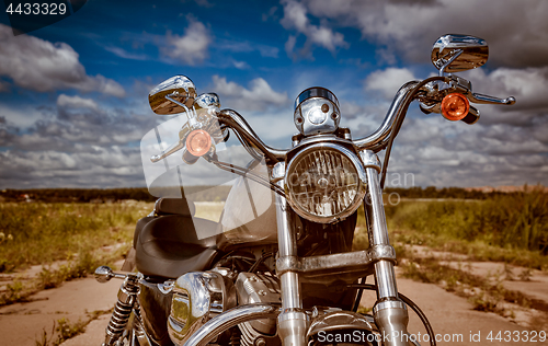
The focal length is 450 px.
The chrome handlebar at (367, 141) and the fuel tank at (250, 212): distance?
Looks like 34.9 centimetres.
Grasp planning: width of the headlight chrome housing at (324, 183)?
I'd put it at 16.4 centimetres.
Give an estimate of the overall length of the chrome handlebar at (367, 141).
84.0 centimetres or so.
